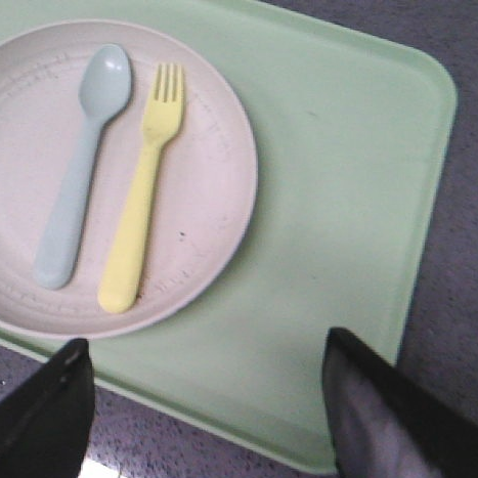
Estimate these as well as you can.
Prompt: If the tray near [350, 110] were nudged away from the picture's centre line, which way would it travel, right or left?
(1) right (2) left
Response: 1

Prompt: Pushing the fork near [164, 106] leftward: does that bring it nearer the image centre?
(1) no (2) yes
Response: 1

